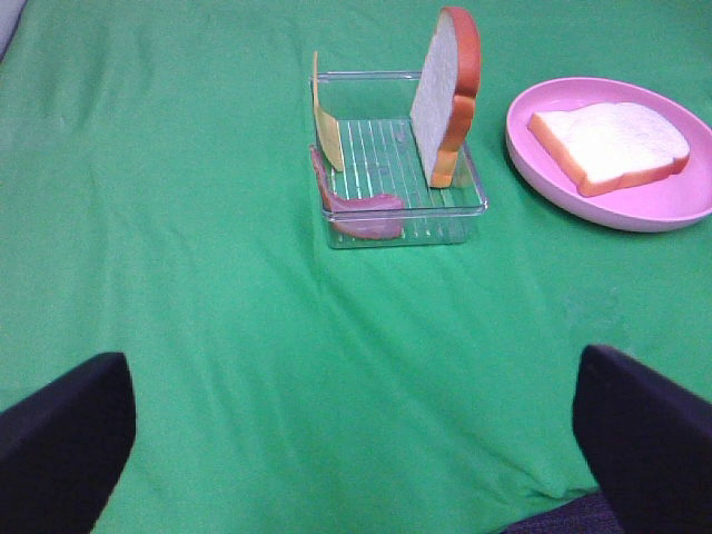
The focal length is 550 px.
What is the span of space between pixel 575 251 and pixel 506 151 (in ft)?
0.436

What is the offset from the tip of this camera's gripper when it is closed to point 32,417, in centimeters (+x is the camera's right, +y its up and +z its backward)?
(-5.1, 0.4, 3.3)

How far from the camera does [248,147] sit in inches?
21.01

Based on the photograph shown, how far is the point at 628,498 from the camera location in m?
0.102

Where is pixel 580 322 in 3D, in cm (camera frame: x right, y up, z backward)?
(17.4, -6.1, -42.5)

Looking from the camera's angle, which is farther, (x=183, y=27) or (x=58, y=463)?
(x=183, y=27)

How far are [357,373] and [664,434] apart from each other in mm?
305

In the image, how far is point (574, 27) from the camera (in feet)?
2.350

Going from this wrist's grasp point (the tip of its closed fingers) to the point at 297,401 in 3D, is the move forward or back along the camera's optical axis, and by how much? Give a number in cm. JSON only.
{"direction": "forward", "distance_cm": 25.0}

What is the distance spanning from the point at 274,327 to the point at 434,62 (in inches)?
10.53

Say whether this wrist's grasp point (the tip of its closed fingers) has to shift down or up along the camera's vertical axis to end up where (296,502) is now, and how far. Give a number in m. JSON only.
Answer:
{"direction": "down", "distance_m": 0.123}

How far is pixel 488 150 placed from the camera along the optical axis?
0.551m

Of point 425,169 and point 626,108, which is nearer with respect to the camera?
point 425,169

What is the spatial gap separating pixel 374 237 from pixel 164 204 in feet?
0.614

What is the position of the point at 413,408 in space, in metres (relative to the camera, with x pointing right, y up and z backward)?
(0.040, -0.112, -0.372)

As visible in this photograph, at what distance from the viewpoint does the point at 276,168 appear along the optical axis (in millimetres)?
517

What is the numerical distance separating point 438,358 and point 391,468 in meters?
0.086

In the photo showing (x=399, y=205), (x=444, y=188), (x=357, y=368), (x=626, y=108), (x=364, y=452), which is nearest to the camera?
(x=364, y=452)

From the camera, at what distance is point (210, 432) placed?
13.95 inches

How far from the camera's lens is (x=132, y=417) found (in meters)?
0.120

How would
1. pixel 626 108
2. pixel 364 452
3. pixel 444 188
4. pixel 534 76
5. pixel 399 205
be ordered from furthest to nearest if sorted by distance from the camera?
pixel 534 76 → pixel 626 108 → pixel 444 188 → pixel 399 205 → pixel 364 452

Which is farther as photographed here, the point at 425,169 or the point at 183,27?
the point at 183,27

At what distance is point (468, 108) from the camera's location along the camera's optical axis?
436 mm

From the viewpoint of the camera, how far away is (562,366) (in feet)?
1.310

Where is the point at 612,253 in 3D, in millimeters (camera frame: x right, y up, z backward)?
(220, -9, -472)

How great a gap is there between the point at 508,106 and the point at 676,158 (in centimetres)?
17.2

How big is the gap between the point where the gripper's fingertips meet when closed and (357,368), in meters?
0.274
